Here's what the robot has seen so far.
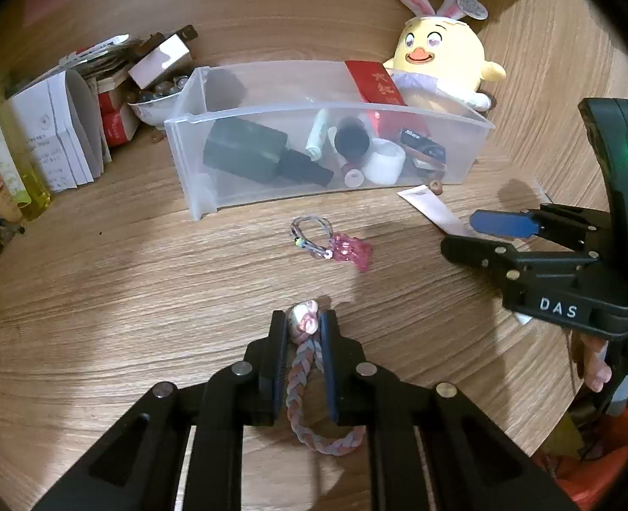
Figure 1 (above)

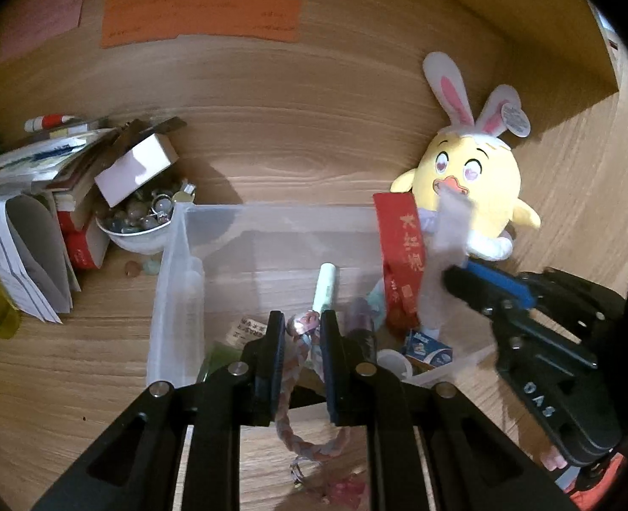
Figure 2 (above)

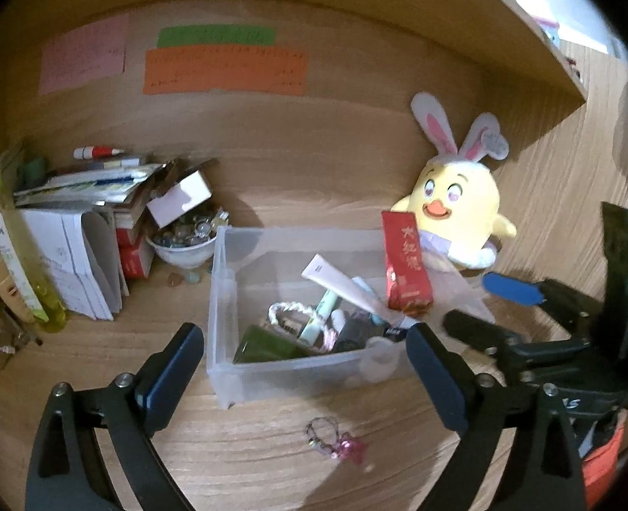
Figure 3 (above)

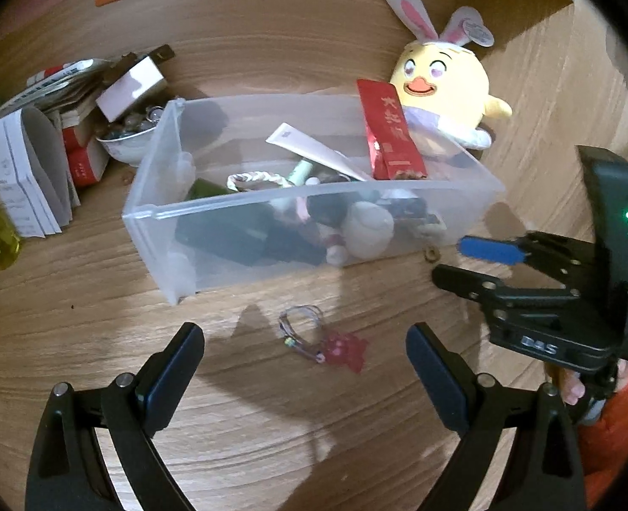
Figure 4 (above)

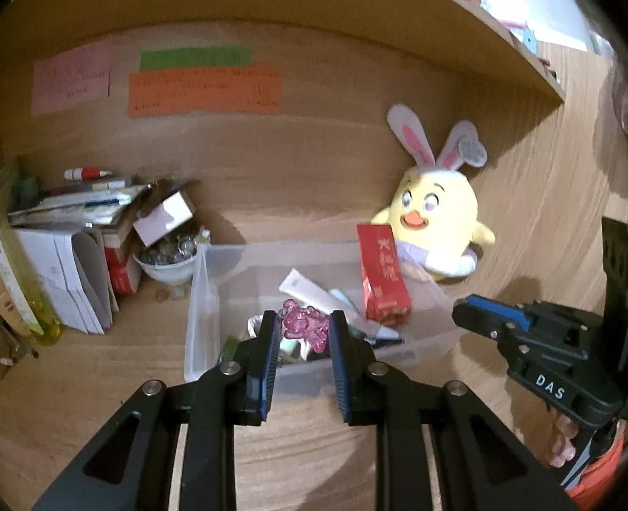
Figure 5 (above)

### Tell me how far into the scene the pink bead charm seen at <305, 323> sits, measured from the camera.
0.132 meters

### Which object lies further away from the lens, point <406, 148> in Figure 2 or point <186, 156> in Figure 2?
point <406, 148> in Figure 2

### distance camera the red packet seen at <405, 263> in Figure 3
0.304 meters

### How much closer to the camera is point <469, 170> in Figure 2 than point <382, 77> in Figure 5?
0.067 meters

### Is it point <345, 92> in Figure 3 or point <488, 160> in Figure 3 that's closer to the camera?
point <345, 92> in Figure 3

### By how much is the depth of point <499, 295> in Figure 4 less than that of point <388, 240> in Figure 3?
0.182 meters

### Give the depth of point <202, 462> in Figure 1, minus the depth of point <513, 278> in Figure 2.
-0.082 meters

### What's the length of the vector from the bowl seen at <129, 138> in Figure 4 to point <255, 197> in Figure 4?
0.187 meters

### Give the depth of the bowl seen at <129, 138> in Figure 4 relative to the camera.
0.183 meters

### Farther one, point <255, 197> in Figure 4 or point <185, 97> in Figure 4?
point <185, 97> in Figure 4

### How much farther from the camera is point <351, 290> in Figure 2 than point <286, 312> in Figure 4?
0.103 meters

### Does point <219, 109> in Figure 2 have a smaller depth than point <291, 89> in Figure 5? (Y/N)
Y

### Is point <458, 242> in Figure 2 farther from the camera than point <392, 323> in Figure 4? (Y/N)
N

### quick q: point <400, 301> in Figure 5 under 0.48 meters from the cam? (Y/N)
Y

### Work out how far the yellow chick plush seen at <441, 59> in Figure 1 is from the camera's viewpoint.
0.241 meters

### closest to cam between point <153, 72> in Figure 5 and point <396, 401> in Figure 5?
point <396, 401> in Figure 5

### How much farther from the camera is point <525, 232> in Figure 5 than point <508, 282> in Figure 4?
0.090 meters

